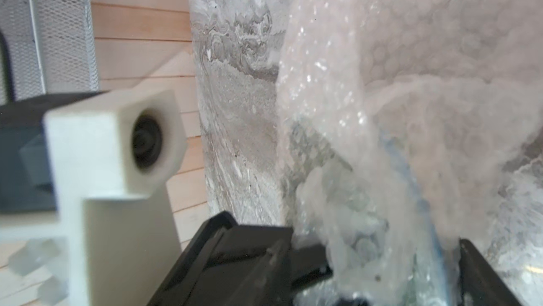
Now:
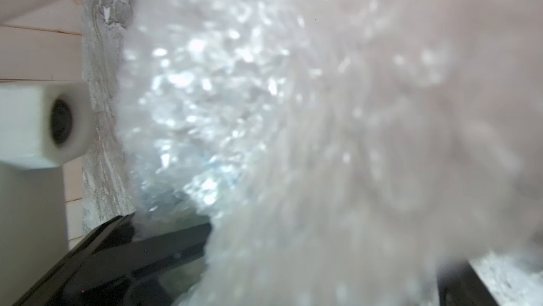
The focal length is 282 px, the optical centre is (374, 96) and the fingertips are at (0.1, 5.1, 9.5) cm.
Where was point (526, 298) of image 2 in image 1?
[512, 192]
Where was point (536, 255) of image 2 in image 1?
[514, 155]
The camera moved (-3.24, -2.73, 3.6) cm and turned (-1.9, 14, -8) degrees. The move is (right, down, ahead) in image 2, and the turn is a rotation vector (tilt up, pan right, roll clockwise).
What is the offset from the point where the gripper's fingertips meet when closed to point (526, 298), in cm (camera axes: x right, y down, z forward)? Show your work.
Match in image 1: (512, 192)
Lens distortion: small
With the camera's turn undone = (512, 192) rotated by (1.9, -14, 8) degrees = (421, 187)
Parallax in y = 187 - 298 = -111 px
Pixels from centre = 187 - 96 = 91 px
Depth = (focal length × move down - pixels from centre × move ahead) / parallax = (282 × (-2.73) - 91 × 3.6) / (-111) = (-769.86 - 327.6) / (-111) = -1097.46 / (-111) = 9.9 cm
Right of the camera ≈ 5.4 cm
Down from the camera ≈ 6.6 cm
From the fingertips = (right, down, depth) - fingertips = (5.4, 6.6, 9.9) - (0.1, 5.1, 9.5) = (5.3, 1.5, 0.4) cm
Between the fingers? no
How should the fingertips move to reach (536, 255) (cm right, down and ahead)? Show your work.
Match in image 1: (514, 155)
Lens distortion: small
With the camera's turn undone = (514, 155) rotated by (1.9, -14, 8) degrees = (428, 154)
Parallax in x = 428 - 536 = -108 px
Pixels from centre = 428 - 374 = 54 px
Depth = (focal length × move right - pixels from centre × move ahead) / parallax = (282 × (-3.24) - 54 × 3.6) / (-108) = (-913.68 - 194.4) / (-108) = -1108.08 / (-108) = 10.3 cm
Right of the camera ≈ 6.0 cm
Down from the camera ≈ 5.4 cm
From the fingertips = (right, down, depth) - fingertips = (6.0, 5.4, 10.3) - (0.1, 5.1, 9.5) = (5.9, 0.3, 0.8) cm
Between the fingers? no
